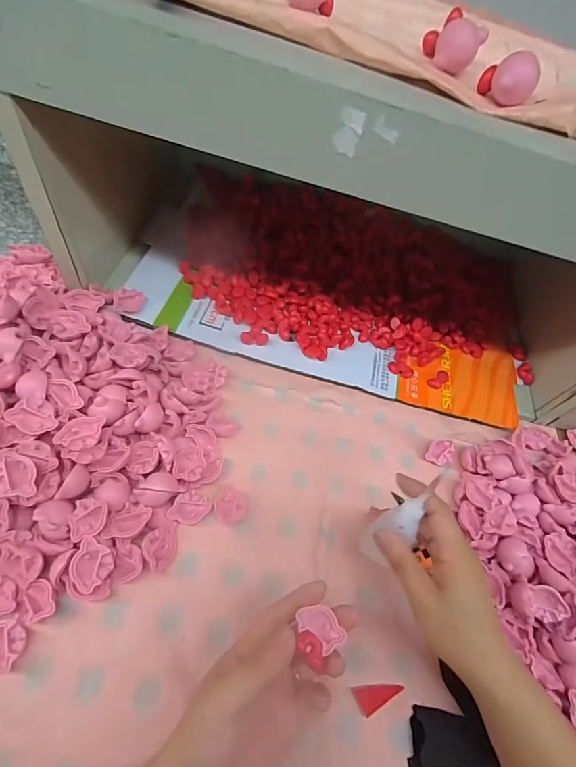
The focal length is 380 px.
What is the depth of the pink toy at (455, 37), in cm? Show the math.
Endpoints: (472, 19), (436, 67)
Real size ≈ 4.2 cm
Apparent size = sqrt((472 - 436)^2 + (67 - 19)^2) = 60 px
Depth = focal length * real size / apparent size = 380 * 4.2 / 60 = 26.6 cm
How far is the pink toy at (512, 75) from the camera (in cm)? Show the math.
Endpoints: (479, 79), (539, 79)
Real size ≈ 4.0 cm
Apparent size = 539 - 479 = 60 px
Depth = focal length * real size / apparent size = 380 * 4.0 / 60 = 25.3 cm
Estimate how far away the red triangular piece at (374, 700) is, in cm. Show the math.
Endpoints: (350, 690), (403, 690)
Real size ≈ 4.2 cm
Apparent size = 403 - 350 = 53 px
Depth = focal length * real size / apparent size = 380 * 4.2 / 53 = 30.1 cm
